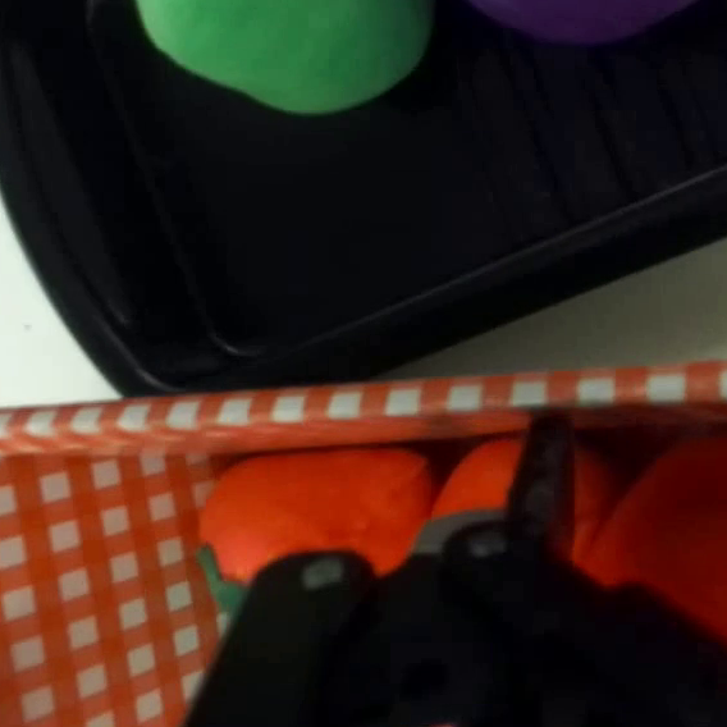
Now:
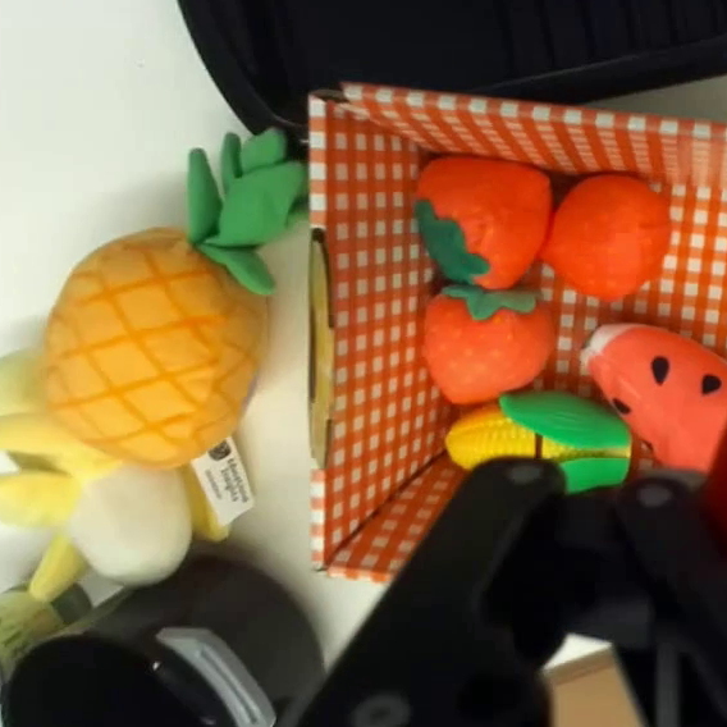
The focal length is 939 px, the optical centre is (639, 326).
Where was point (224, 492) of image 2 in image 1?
out of view
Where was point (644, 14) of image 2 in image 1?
[703, 107]
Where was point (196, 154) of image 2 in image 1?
hidden
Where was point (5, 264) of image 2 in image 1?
out of view
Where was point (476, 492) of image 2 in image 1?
on the gripper
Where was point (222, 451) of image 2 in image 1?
out of view
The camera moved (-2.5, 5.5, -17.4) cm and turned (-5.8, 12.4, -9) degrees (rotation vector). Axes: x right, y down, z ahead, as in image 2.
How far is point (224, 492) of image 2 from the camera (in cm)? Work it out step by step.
Match in image 1: out of view, so can't triangulate
Estimated depth ~ 43.9 cm
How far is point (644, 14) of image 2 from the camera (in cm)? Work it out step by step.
Match in image 1: (703, 107)
Lens distortion: small
Corrected for the turn = (703, 107) rotated by (5.8, -12.4, 9) degrees = (541, 0)
Disparity in x = 541 - 644 = -103 px
Pixels from centre = 541 - 639 = -98 px
Depth = (focal length * move right - pixels from centre * move ahead) / disparity = (939 * (-2.5) - (-98) * (-17.4)) / (-103) = (-2347.5 - 1705.2) / (-103) = -4052.7 / (-103) = 39.3 cm
